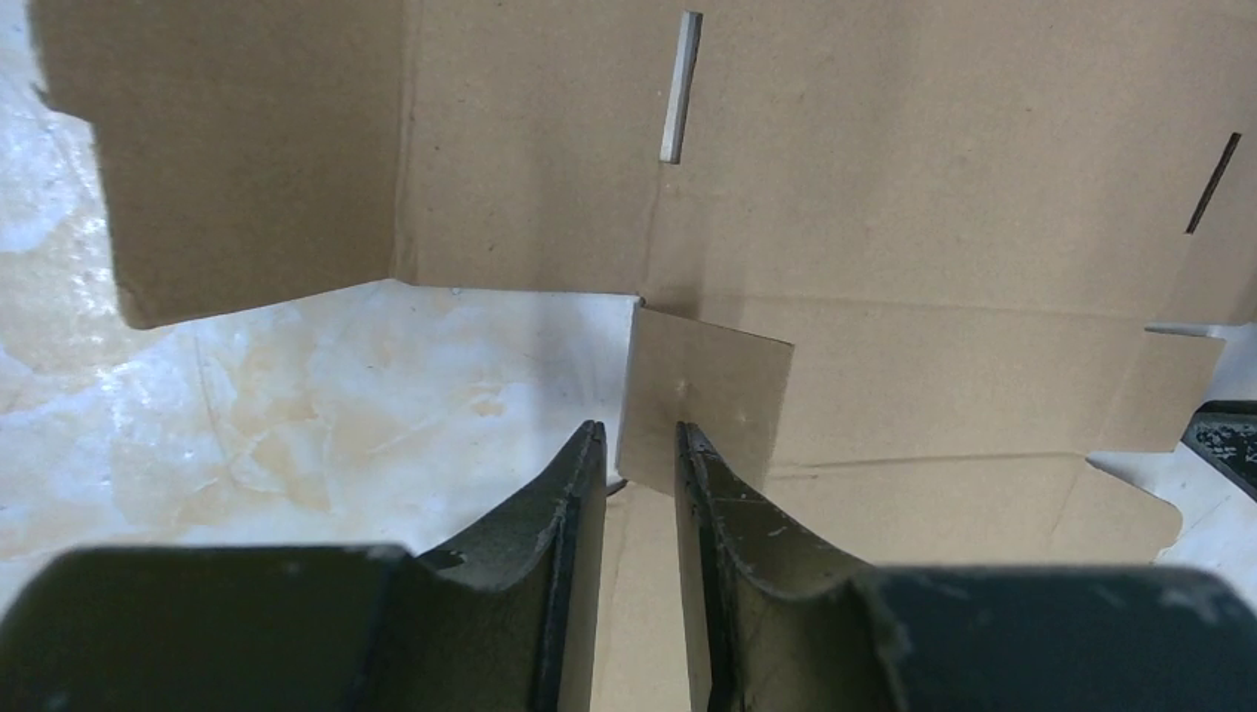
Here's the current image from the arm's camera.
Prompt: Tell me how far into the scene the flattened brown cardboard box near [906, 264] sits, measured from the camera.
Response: 6.8 in.

